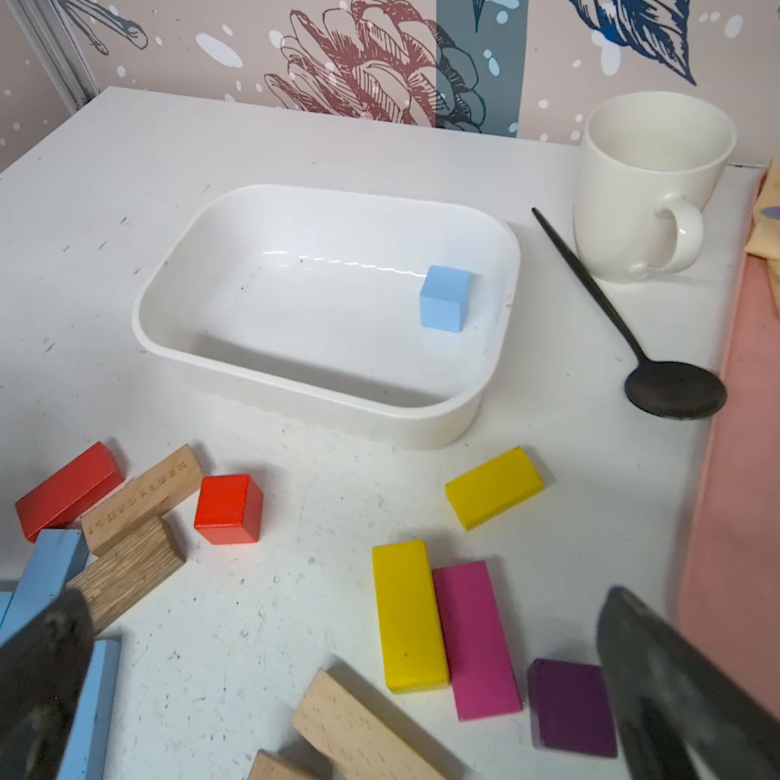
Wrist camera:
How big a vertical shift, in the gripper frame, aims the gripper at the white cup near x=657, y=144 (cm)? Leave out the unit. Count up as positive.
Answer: +3.7
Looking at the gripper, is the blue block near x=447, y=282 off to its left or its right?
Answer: right
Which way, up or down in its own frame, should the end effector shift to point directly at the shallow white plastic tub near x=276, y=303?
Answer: down
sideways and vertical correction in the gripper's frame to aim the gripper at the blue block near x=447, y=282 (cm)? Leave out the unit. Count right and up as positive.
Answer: (+6.9, -4.7)
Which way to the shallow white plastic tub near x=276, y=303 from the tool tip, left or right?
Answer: left
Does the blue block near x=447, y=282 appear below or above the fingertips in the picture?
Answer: above
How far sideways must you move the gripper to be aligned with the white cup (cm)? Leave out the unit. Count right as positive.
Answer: +20.8
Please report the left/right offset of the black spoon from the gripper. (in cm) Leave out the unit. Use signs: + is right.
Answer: +18.7
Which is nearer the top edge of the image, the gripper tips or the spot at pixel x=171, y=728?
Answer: the gripper tips
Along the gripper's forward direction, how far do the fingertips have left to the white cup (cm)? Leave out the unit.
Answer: 29.6
